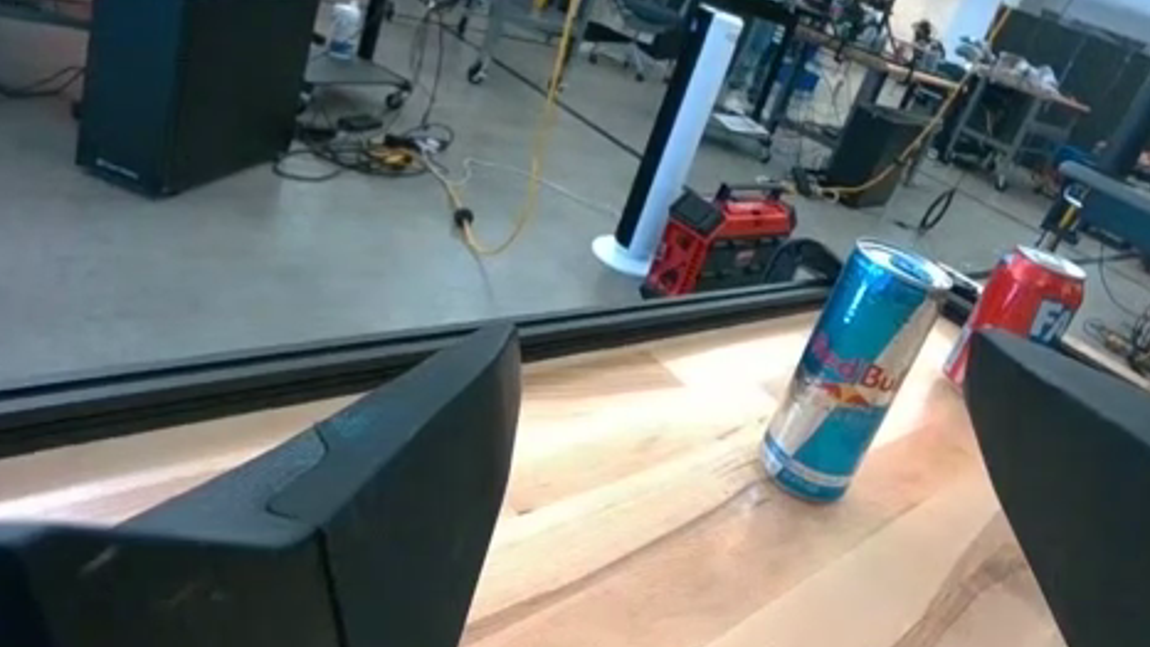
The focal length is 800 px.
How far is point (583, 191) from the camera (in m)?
3.164
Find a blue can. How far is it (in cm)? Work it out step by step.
Pixel: (882, 304)
Edges: (792, 489), (910, 253)
Size in pixels = √((910 - 792)² + (489 - 253)²) = 264 px
Physical size ≈ 13.6 cm
Distance = focal length · physical size / size in pixels = 800 · 13.6 / 264 = 41.2 cm
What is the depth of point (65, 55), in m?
2.589
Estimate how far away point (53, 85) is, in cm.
239.6
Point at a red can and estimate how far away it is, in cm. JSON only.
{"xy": [1030, 300], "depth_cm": 57.5}
